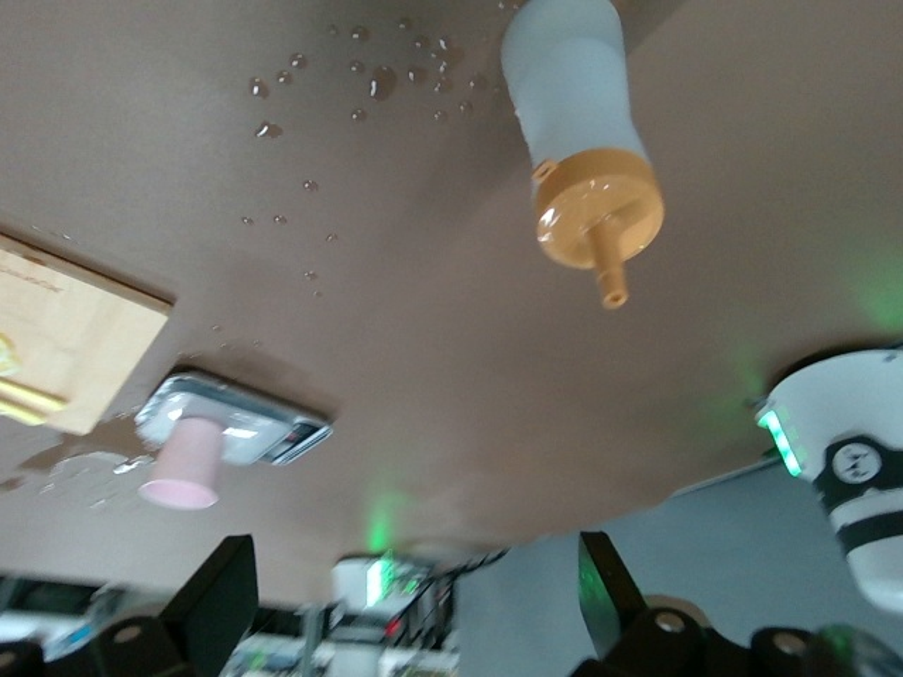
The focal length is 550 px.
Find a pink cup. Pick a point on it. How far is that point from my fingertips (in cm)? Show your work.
Where the fingertips would meet: at (418, 539), depth ≈ 16.4 cm
Pink cup: at (186, 471), depth ≈ 57.7 cm
Forward = object depth - fingertip depth = 57.7 - 16.4 = 41.3 cm
Right of the fingertips ≈ -27.4 cm
Down from the fingertips ≈ 8.0 cm
Straight-line distance = sqrt(forward^2 + right^2 + down^2) = sqrt(41.3^2 + (-27.4)^2 + 8.0^2) = 50.2 cm
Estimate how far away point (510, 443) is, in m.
0.772
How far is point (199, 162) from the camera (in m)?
0.394
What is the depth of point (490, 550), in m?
1.226
